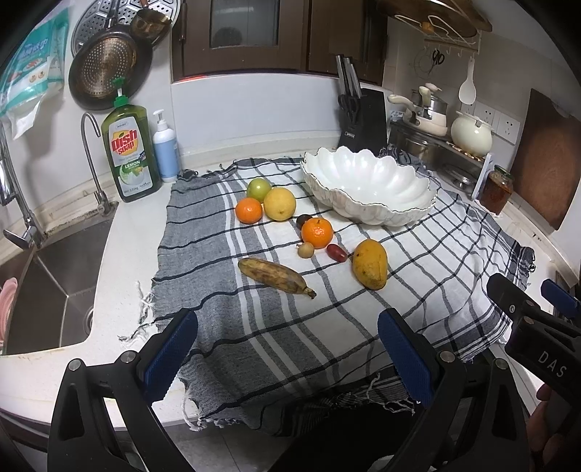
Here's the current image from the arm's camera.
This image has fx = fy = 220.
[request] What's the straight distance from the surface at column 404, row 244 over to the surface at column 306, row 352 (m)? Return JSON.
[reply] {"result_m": 0.253}
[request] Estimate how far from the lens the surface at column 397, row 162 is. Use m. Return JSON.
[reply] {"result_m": 0.662}
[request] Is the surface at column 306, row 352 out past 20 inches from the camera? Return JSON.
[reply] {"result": false}
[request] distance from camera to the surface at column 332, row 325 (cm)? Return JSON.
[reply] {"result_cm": 24.1}
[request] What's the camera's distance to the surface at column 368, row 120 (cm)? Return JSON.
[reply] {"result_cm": 56.5}
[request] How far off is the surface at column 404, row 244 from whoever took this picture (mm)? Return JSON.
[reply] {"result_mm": 349}
